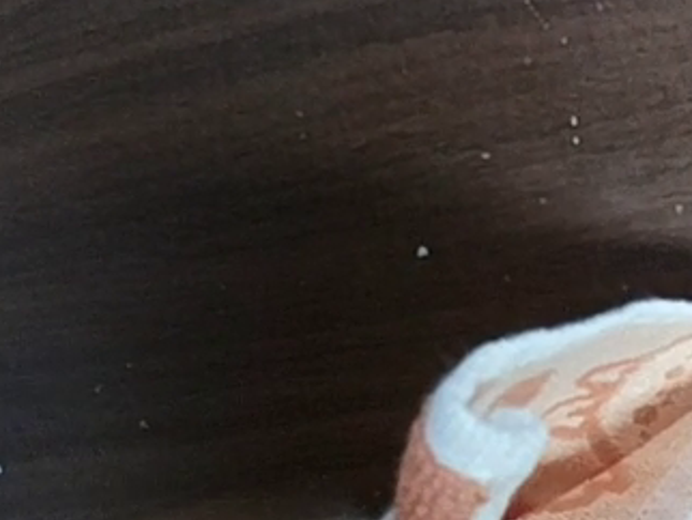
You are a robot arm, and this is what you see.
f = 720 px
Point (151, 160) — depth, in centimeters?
20 centimeters

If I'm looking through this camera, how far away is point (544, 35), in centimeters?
20 centimeters

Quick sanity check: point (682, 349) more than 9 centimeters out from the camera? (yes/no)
yes

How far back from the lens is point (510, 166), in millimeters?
200 millimeters

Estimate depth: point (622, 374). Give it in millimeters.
158 millimeters

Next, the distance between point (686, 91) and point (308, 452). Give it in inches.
6 inches

